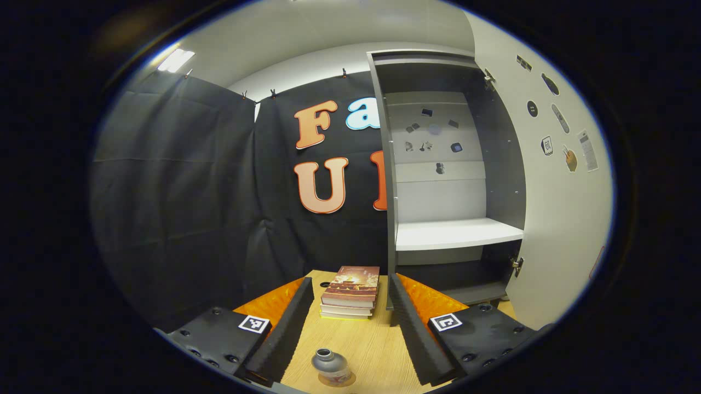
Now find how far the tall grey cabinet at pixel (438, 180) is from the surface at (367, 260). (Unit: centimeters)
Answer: approx 54.4 centimeters
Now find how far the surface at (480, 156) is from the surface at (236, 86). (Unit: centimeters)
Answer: approx 274.0 centimeters
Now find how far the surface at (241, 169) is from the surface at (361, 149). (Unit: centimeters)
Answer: approx 66.8 centimeters
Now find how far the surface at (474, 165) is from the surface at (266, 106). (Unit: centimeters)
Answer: approx 127.6 centimeters
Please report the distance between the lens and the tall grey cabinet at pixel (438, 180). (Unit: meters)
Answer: The camera is 0.576 meters from the tall grey cabinet at pixel (438, 180).
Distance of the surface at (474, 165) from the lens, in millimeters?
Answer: It's 522 millimeters away.
